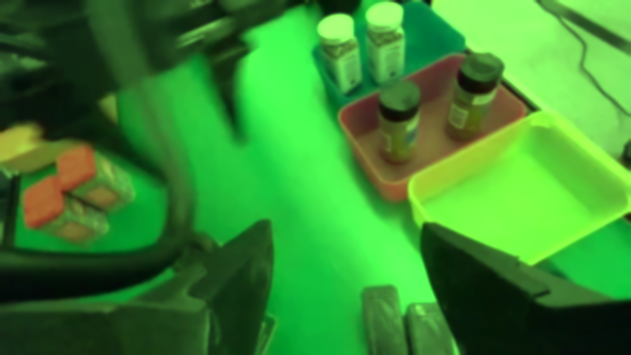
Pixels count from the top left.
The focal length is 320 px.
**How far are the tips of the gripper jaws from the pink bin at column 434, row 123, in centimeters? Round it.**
38

